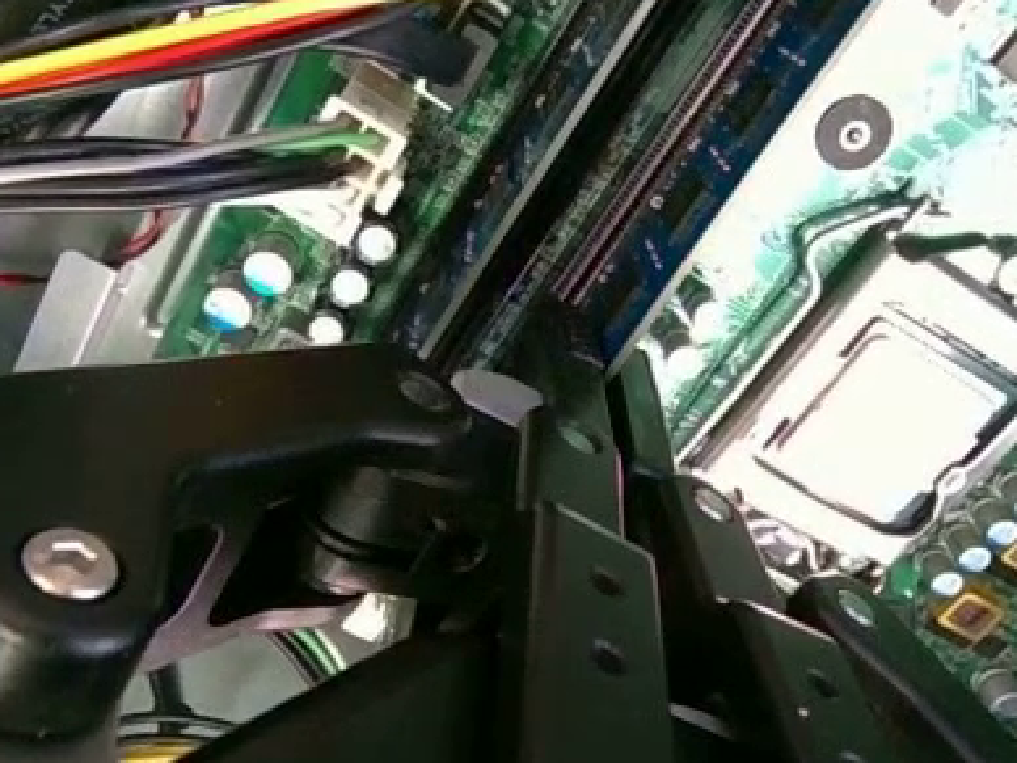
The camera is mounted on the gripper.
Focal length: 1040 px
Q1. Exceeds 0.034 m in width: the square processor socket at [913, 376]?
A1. yes

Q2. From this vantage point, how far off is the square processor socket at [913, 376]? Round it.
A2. around 18 cm

